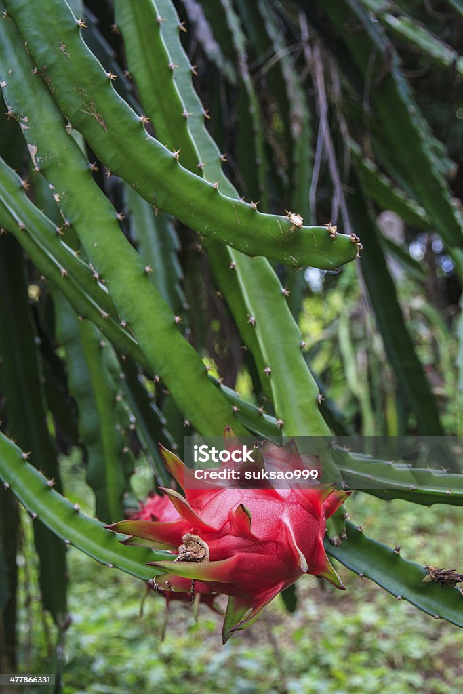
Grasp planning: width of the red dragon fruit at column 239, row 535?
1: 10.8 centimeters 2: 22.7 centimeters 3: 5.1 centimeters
1
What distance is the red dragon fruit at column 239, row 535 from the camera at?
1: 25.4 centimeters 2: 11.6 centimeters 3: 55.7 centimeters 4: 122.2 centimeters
3
